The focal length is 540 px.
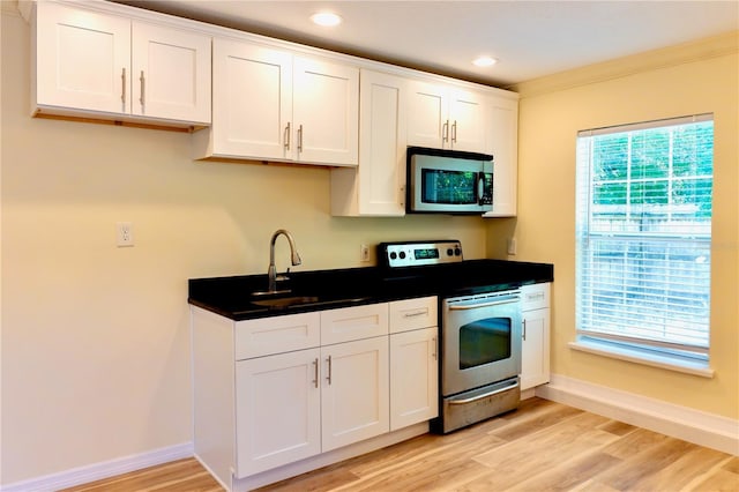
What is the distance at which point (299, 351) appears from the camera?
2.60m

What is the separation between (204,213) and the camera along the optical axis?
114 inches

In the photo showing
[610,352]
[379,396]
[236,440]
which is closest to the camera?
[236,440]

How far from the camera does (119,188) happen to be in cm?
265

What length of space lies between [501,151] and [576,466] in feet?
6.97

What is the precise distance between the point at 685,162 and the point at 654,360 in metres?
1.19

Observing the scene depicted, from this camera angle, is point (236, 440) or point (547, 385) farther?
point (547, 385)

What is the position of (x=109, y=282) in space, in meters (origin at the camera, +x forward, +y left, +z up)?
(2.64, 1.27, -0.18)

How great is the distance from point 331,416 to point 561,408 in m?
1.76

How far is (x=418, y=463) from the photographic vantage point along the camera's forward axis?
2818mm

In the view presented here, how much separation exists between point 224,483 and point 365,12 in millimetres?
2336

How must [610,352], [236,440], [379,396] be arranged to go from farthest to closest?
[610,352], [379,396], [236,440]

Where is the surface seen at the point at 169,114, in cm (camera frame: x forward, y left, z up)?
(247, 91, 60)

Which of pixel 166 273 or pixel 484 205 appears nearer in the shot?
pixel 166 273

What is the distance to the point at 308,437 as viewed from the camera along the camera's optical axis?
2.65 m

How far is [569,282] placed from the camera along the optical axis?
12.3 ft

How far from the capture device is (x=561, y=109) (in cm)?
374

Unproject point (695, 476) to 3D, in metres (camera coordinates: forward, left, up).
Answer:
(2.68, -1.62, -1.14)

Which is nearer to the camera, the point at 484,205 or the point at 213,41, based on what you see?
the point at 213,41

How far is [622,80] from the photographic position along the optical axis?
3402 mm

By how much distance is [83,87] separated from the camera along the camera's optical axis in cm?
226

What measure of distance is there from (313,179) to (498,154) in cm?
141

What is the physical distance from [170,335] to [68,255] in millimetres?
631
